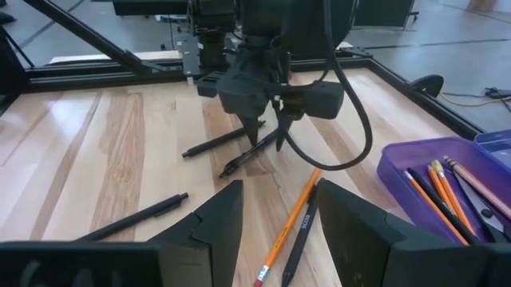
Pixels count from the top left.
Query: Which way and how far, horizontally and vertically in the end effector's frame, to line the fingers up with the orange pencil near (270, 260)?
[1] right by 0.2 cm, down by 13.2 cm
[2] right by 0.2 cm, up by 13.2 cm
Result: 1
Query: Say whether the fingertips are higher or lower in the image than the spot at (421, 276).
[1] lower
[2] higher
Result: 2
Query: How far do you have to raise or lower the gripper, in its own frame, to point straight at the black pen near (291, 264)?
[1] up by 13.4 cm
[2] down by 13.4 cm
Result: 2
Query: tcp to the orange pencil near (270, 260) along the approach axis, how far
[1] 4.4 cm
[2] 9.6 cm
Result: 2
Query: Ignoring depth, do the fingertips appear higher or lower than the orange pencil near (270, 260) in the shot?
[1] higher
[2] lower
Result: 1
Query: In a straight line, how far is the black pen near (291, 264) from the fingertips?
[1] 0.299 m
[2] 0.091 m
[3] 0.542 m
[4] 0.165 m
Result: 4
